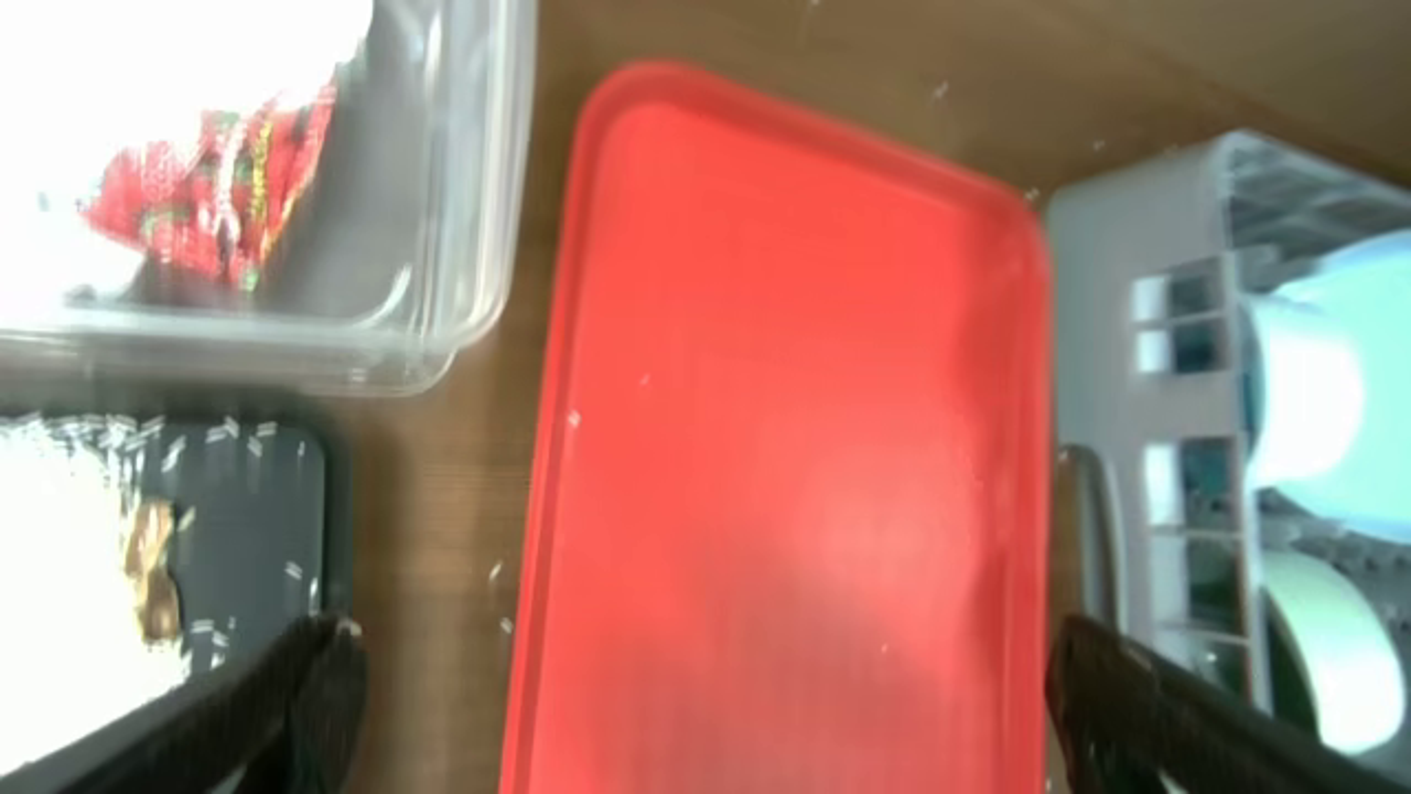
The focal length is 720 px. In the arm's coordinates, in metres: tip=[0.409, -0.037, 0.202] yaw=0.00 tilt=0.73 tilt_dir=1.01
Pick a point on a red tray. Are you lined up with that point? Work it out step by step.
Red tray: at (781, 640)
Spot straight below the gripper: (475, 549)
Offset right in the picture ≈ 0.143 m
Offset up in the picture ≈ -0.045 m
Picture right, in the arm's axes = (cos(yaw), sin(yaw)) = (cos(0.00), sin(0.00)) = (1.000, 0.000)
Picture up, in the arm's axes = (-sin(yaw), cos(yaw)) = (0.000, 1.000)
Move = offset right × picture right + offset up × picture up = 0.143 × (1.000, 0.000) + (-0.045) × (0.000, 1.000) = (0.143, -0.045) m
Goal = tip + move = (0.409, -0.037) + (0.143, -0.045) = (0.552, -0.082) m
Length of the move = √(0.143² + (-0.045)²) = 0.150 m
Lined up (within 0.02 m)? 0.150 ≥ 0.02, so no
